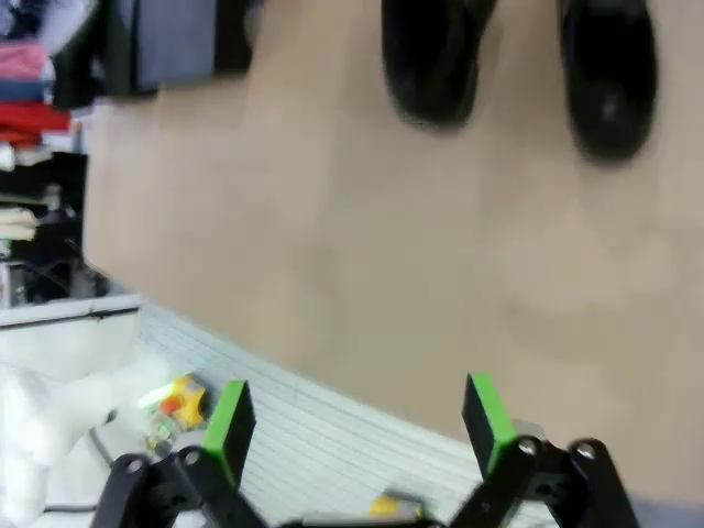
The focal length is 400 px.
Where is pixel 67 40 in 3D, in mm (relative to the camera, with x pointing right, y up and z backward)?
(-528, 431, -509)

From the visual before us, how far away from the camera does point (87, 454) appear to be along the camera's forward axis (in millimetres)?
1126

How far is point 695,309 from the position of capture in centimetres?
25.2

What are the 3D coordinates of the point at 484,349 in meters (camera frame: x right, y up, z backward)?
(0.126, -0.073, -0.360)

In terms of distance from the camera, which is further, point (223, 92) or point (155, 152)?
point (155, 152)

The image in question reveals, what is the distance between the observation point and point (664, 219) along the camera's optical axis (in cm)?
26.4

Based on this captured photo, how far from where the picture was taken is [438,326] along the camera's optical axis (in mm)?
383

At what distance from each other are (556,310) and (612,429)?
5.15 inches

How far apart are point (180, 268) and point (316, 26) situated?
15.99 inches

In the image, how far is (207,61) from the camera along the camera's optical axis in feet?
1.437

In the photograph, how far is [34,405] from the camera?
21.78 inches

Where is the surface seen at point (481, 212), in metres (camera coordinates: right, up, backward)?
(0.119, 0.055, -0.352)

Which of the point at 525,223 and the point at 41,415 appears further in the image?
the point at 41,415

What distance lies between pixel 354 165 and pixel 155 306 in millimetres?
690

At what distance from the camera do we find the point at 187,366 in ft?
2.704

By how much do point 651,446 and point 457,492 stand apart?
0.321m

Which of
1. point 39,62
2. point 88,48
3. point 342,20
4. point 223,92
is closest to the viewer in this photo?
point 342,20

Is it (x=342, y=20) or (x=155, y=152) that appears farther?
(x=155, y=152)

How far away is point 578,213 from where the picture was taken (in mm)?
306

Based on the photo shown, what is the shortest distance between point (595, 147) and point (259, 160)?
38.6cm

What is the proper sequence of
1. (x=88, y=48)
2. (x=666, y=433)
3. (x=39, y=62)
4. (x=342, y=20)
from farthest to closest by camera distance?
(x=39, y=62), (x=88, y=48), (x=342, y=20), (x=666, y=433)

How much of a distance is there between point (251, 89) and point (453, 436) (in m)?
0.491

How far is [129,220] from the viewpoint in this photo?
670 millimetres
